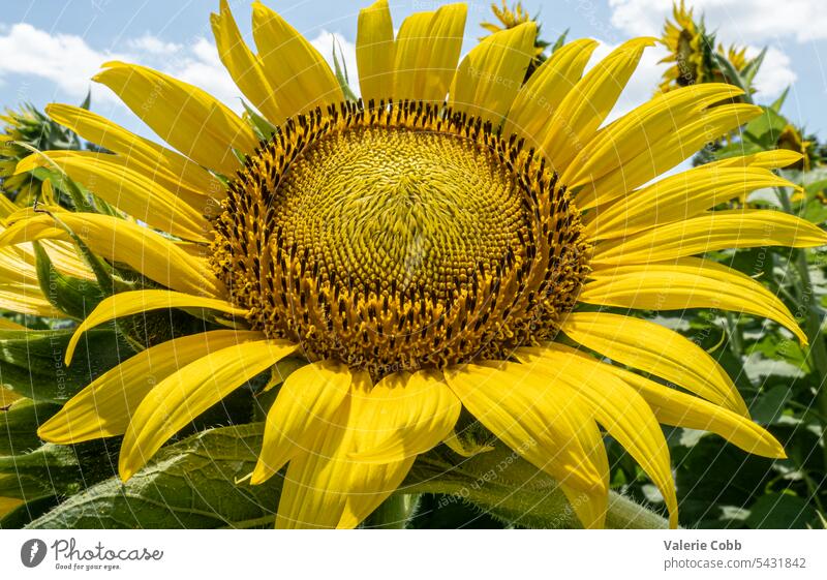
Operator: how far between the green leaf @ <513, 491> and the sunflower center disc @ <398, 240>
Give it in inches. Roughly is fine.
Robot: Approximately 4 in.
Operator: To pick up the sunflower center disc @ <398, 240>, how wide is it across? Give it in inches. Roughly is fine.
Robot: Approximately 6 in.
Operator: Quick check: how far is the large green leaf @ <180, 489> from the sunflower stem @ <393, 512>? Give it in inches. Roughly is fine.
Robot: Approximately 3 in.
